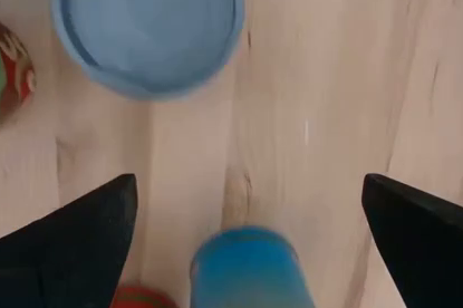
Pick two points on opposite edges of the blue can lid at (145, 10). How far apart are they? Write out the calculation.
Real size ≈ 6.4 cm
Edge pixels: (52, 10), (243, 10)
Apparent size = 243 - 52 = 191 px
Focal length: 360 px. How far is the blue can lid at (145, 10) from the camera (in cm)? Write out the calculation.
Distance from the camera = focal length · real size / apparent size = 360 · 6.4 / 191 = 12.1 cm
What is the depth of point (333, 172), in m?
0.201
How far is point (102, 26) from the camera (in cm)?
12.5
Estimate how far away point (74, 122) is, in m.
0.186
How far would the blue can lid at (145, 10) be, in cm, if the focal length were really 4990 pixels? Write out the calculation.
Distance from the camera = focal length · real size / apparent size = 4990 · 6.4 / 191 = 167.2 cm
